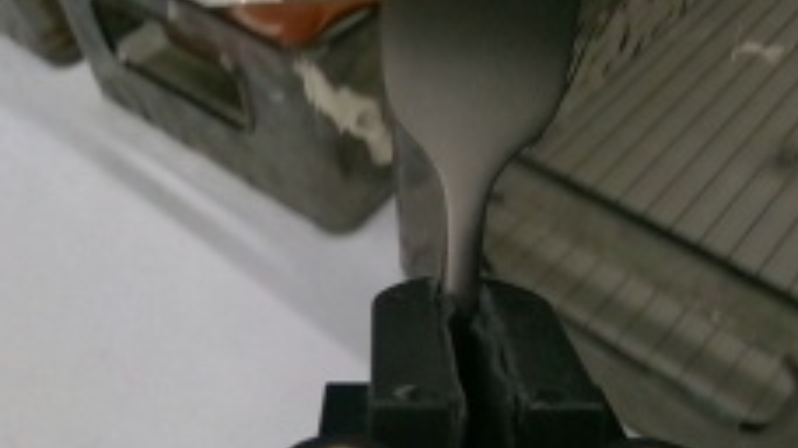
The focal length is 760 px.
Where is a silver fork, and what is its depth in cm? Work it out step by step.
Position in the image: (477, 8)
Opposite edges: (387, 82), (562, 90)
Span in pixels = sqrt((562 - 387)^2 + (90 - 82)^2) = 175 px
True span ≈ 2.1 cm
Depth = focal length * true span / span in pixels = 760 * 2.1 / 175 = 9.1 cm
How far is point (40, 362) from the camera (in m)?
0.245
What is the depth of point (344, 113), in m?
0.230
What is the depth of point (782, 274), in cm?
24.1
